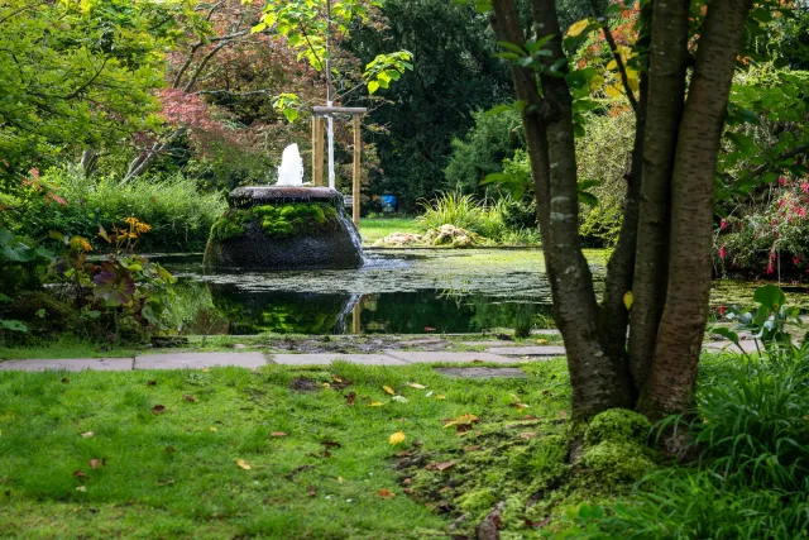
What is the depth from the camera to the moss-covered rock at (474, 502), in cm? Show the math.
Opposite edges: (457, 509), (496, 494)
True size parallel to the image plane ≈ 13.3 cm
Size in the image = √((496 - 457)² + (509 - 494)²) = 42 px
Focal length ≈ 860 px
Depth = focal length · true size / size in the image = 860 · 13.3 / 42 = 272.3 cm
